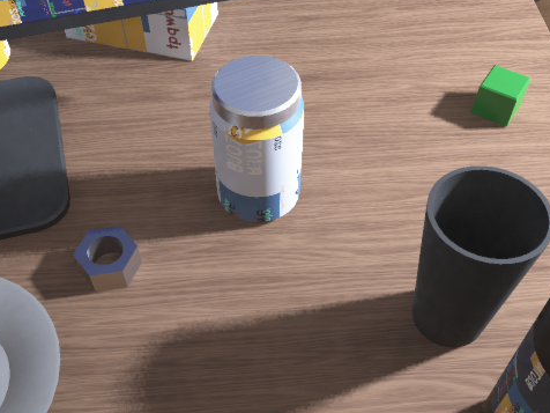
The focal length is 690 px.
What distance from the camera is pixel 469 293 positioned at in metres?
0.382

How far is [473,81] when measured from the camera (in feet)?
1.986

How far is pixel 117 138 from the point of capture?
562 millimetres

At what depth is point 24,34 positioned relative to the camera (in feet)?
1.532

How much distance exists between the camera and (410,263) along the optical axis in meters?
0.486

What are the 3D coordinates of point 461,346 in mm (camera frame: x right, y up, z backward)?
(120, -90, -445)

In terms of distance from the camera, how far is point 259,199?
481mm

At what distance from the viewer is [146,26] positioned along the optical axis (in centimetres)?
60.5

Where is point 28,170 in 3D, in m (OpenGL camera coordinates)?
(-0.191, 0.028, -0.527)

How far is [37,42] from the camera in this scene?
640 millimetres

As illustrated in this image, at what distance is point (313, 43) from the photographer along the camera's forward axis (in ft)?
2.094

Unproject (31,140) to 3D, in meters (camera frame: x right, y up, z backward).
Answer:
(-0.195, 0.053, -0.547)
